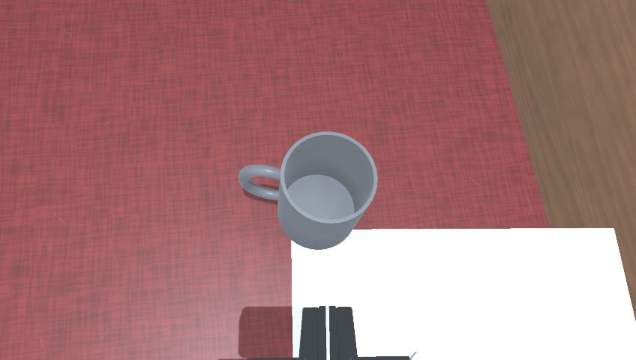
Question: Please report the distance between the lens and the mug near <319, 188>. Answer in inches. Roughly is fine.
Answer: around 20 inches

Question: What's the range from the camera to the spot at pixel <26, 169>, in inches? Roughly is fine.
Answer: around 19 inches

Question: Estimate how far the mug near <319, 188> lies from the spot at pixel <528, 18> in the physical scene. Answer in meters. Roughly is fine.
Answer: around 0.82 meters

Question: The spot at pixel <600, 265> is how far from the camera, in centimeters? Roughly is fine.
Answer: around 51 centimeters

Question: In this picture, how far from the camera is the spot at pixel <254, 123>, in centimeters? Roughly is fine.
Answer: around 52 centimeters

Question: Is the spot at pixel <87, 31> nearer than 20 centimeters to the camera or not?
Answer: no

